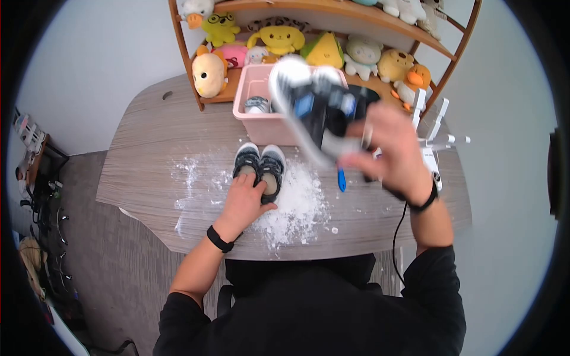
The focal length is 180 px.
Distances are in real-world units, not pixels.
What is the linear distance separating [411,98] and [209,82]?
82.3 centimetres

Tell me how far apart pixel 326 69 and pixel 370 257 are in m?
0.650

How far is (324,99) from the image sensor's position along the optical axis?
0.672 feet

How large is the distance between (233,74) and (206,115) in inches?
8.75

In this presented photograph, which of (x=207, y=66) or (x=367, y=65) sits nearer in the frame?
(x=207, y=66)

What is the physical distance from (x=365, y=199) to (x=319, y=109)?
1.431 feet

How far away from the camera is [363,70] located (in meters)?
0.698

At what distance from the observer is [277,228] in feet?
1.645

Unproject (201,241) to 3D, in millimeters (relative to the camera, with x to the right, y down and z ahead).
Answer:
(-194, 155, 373)

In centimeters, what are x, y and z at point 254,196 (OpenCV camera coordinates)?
(-7.3, 5.1, 42.2)

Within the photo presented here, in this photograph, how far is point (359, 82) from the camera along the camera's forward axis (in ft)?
2.354

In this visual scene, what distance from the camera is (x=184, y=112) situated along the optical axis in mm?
631

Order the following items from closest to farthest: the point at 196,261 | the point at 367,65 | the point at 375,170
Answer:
the point at 375,170, the point at 196,261, the point at 367,65

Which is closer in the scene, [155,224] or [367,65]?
[155,224]

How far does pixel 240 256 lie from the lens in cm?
47.0

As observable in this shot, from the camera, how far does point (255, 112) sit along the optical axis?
1.435 feet

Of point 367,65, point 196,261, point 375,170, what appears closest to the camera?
point 375,170

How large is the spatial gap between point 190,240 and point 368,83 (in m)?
0.955

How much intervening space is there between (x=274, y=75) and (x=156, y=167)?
0.575 m

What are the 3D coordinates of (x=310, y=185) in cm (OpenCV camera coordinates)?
(7.5, 3.4, 55.4)

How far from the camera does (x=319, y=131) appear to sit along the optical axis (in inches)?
8.04

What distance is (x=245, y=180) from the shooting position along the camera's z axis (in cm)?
45.2

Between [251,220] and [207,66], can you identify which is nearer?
[251,220]
